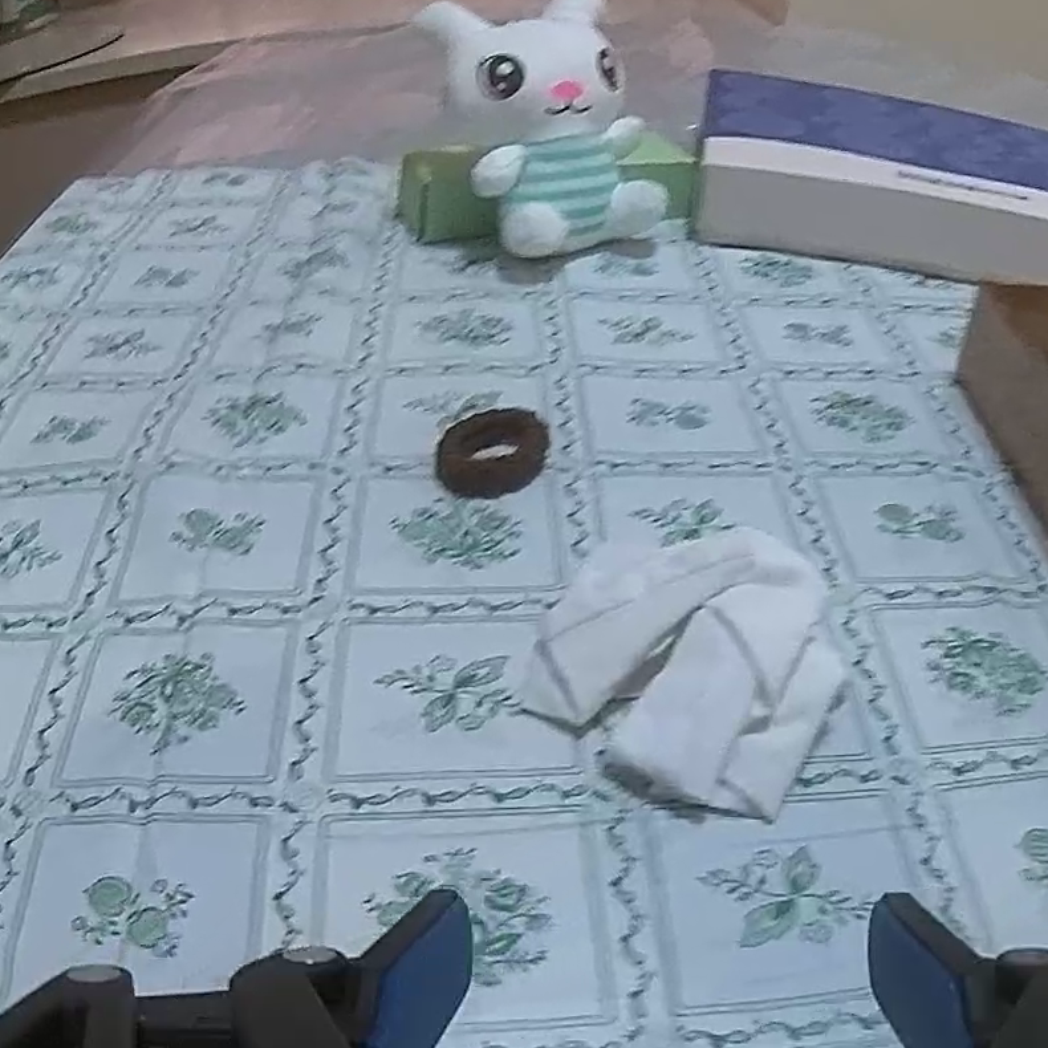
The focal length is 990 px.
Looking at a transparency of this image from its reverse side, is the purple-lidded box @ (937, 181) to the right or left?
Left.
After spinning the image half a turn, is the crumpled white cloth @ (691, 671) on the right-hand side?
No.
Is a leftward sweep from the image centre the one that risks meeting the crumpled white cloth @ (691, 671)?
No.
